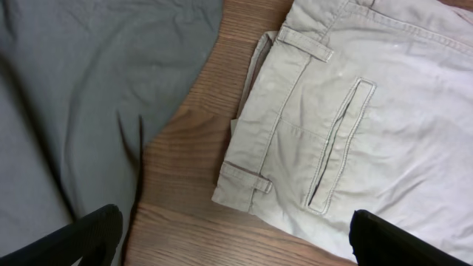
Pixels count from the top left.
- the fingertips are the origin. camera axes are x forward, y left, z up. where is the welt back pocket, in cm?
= [16.9, -10.6, 0.5]
